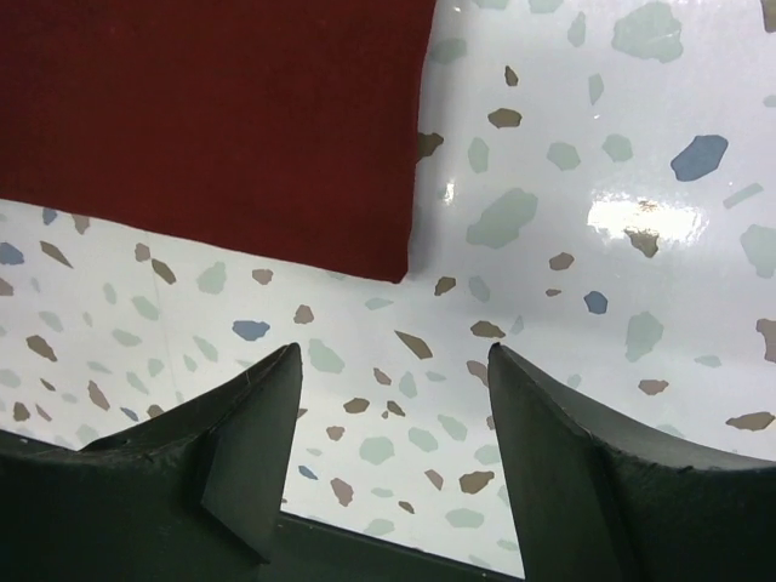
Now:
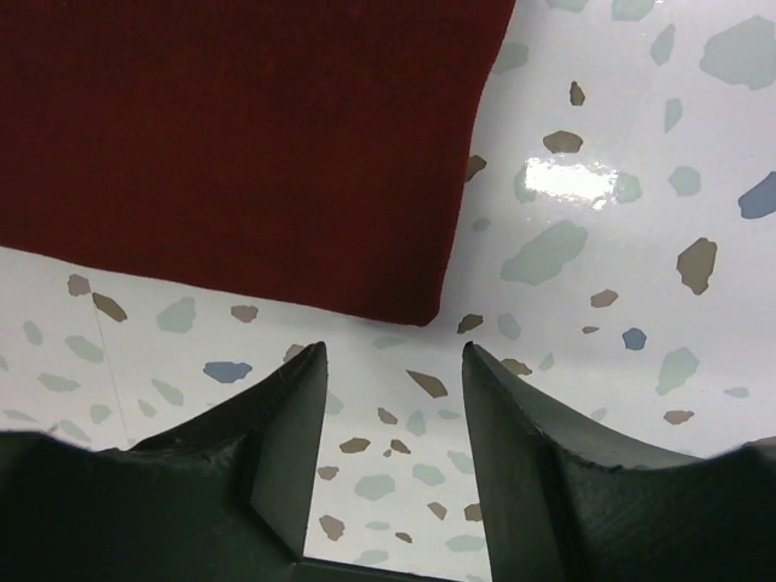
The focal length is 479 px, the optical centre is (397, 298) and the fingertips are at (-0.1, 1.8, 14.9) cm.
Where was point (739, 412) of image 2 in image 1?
[713, 383]
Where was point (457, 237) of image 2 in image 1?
[417, 205]
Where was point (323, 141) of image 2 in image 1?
[308, 125]
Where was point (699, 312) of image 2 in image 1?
[654, 275]
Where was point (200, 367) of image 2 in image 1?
[230, 326]
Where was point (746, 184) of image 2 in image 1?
[675, 148]
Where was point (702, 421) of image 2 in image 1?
[678, 392]
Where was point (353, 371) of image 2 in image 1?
[350, 330]
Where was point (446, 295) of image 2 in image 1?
[421, 258]
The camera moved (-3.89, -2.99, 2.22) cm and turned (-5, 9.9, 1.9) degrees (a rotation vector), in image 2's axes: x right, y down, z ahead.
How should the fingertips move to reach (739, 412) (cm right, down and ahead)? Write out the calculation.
In image 1: (713, 383)
Lens distortion: small
Without the rotation = (713, 383) rotated by (5, -9.9, -1.9) degrees = (605, 327)
Disparity in x = 605 - 739 = -134 px
Pixels from centre = 605 - 397 = 208 px
Depth = (focal length * move right - pixels from centre * move ahead) / disparity = (479 * (-3.89) - 208 * 2.22) / (-134) = (-1863.31 - 461.76) / (-134) = -2325.07 / (-134) = 17.4 cm
Right of the camera ≈ 12.6 cm
Down from the camera ≈ 4.2 cm
From the fingertips = (right, down, depth) - fingertips = (12.6, 4.2, 17.4) - (-0.1, 1.8, 14.9) = (12.7, 2.4, 2.5) cm
Between the fingers? no
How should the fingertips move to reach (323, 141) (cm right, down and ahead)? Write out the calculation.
In image 1: (308, 125)
Lens distortion: small
Without the rotation = (308, 125) rotated by (5, -9.9, -1.9) degrees = (206, 70)
Disparity in x = 206 - 323 = -117 px
Pixels from centre = 206 - 397 = -191 px
Depth = (focal length * move right - pixels from centre * move ahead) / disparity = (479 * (-3.89) - (-191) * 2.22) / (-117) = (-1863.31 - (-424.02)) / (-117) = -1439.29 / (-117) = 12.3 cm
Right of the camera = (x - centre x) * depth / focal length = (323 - 397) * 12.3 / 479 = -1.9 cm
Down from the camera = (y - centre y) * depth / focal length = (141 - 298) * 12.3 / 479 = -4.0 cm
From the fingertips = (right, down, depth) - fingertips = (-1.9, -4.0, 12.3) - (-0.1, 1.8, 14.9) = (-1.8, -5.8, -2.6) cm
Between the fingers? no
